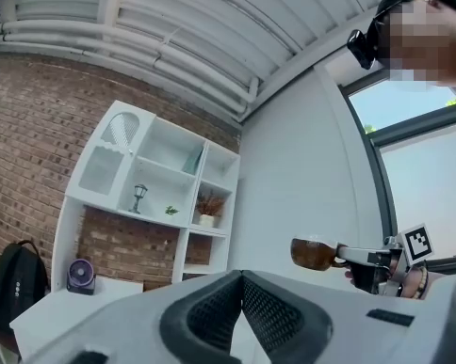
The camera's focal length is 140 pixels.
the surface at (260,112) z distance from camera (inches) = 64.3
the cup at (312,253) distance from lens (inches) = 9.4
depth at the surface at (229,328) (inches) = 2.8
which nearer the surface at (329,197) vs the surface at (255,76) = surface at (329,197)
